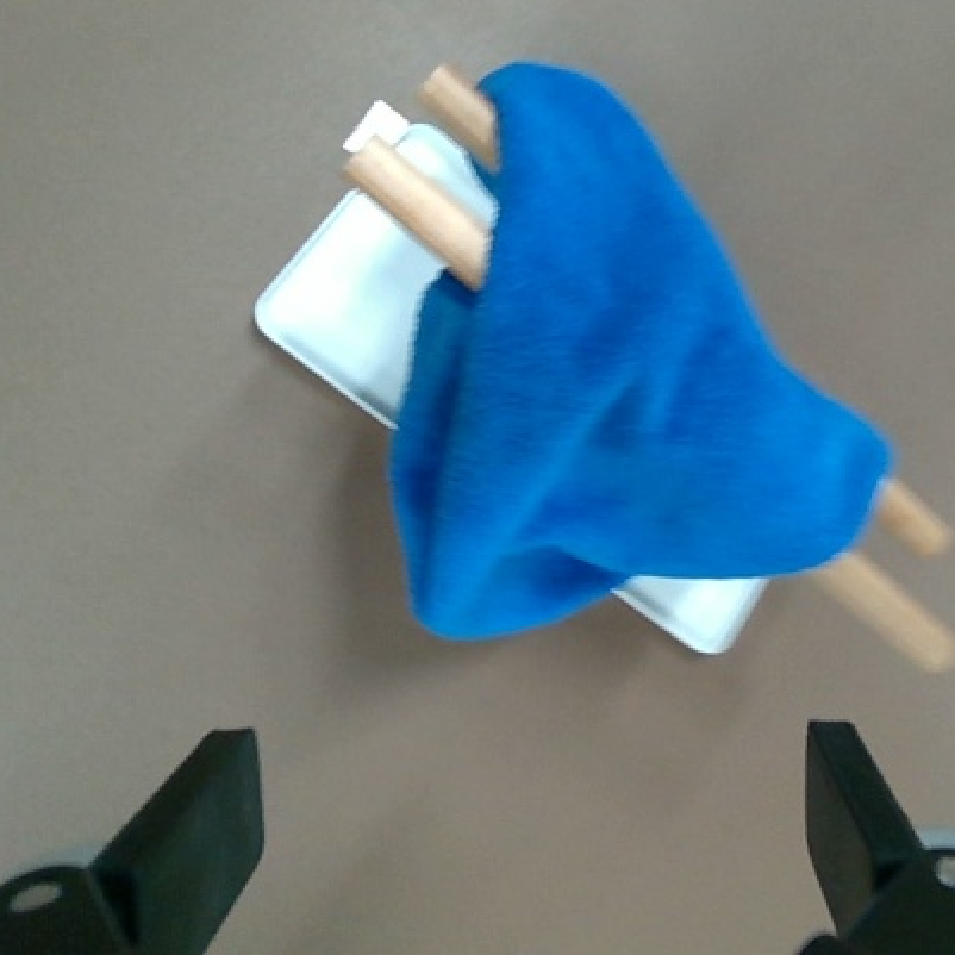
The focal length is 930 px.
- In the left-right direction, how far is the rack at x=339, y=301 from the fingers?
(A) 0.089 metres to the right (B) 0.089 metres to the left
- B
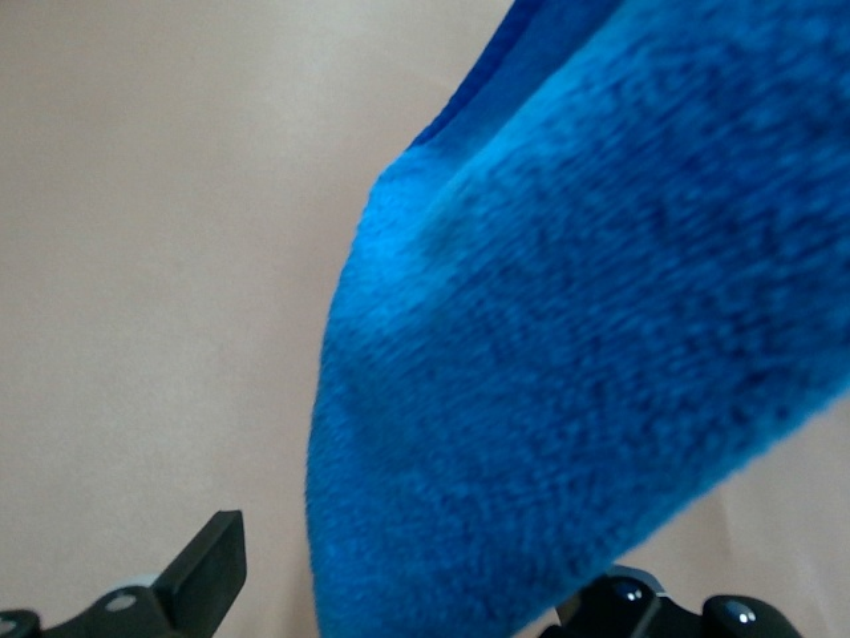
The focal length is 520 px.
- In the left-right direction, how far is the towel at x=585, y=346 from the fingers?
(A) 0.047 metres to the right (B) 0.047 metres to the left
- A
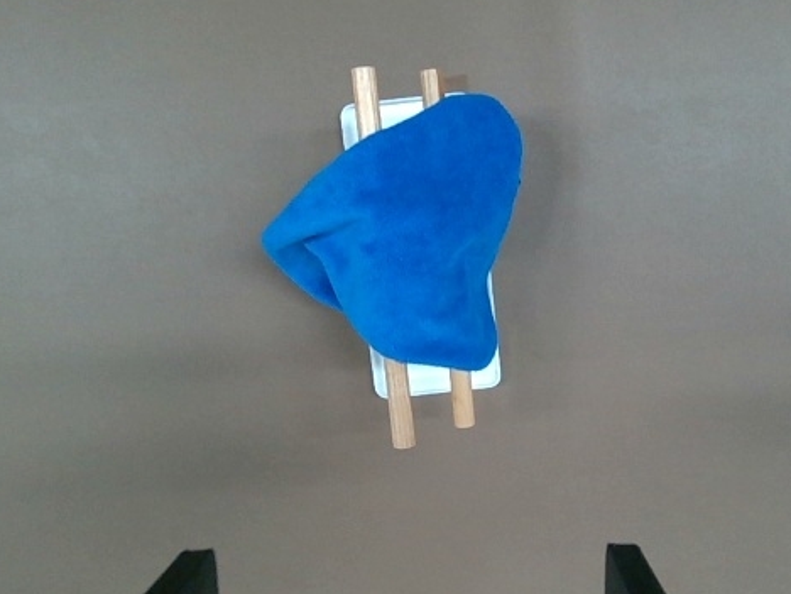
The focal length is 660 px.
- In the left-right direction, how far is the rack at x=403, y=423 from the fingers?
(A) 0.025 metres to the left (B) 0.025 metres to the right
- A
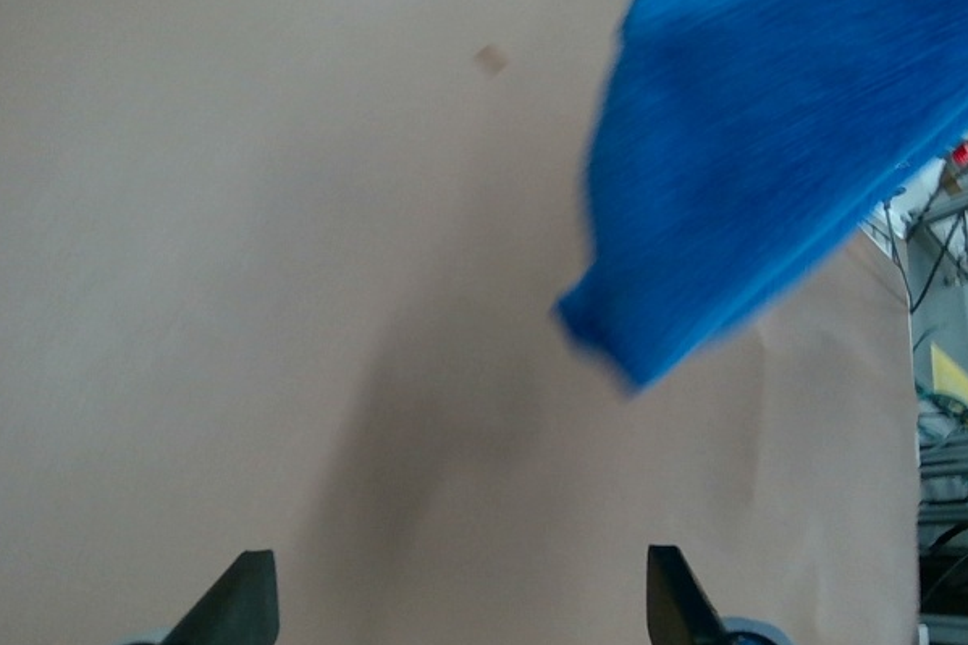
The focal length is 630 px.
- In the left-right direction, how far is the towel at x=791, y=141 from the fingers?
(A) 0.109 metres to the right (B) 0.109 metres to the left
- A
